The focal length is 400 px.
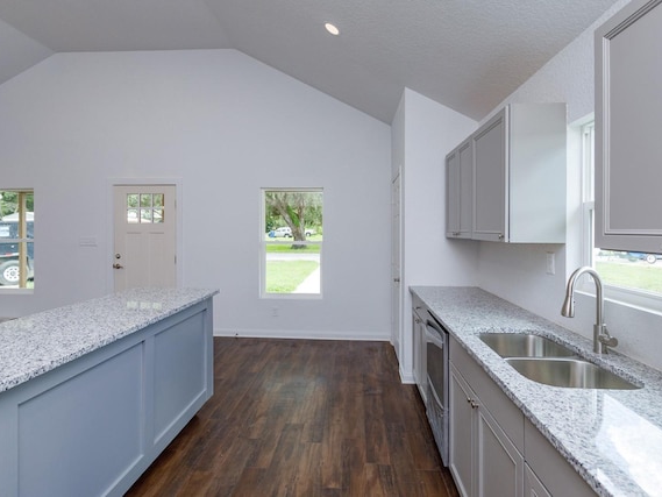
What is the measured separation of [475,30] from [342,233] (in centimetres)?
303

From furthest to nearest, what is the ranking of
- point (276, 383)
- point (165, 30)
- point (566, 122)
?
point (165, 30), point (276, 383), point (566, 122)

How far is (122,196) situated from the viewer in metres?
5.32

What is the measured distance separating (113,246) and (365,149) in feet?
11.8

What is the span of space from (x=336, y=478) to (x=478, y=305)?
1.43m

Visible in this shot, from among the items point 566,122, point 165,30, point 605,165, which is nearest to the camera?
point 605,165

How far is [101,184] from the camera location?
533 centimetres

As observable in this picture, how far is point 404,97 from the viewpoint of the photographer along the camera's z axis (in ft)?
12.0

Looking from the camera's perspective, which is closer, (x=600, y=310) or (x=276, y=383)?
(x=600, y=310)

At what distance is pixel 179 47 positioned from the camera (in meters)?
5.10

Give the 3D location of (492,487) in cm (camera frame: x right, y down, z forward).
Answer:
(59, 88, 146)

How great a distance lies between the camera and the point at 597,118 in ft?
3.90

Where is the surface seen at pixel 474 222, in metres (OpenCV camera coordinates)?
(0.99, -0.18, 2.76)

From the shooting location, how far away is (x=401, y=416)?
297 cm

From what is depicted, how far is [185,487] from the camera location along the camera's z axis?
2.14m

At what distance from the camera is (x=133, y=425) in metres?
2.01

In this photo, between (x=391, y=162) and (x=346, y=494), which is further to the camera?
(x=391, y=162)

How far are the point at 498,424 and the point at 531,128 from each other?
1.52m

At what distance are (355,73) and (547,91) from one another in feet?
6.77

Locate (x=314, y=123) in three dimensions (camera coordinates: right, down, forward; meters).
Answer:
(-0.21, -1.59, 5.07)

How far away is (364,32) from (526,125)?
1509mm

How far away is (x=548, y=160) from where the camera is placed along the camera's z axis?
6.95 ft

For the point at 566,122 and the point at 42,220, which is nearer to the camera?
the point at 566,122
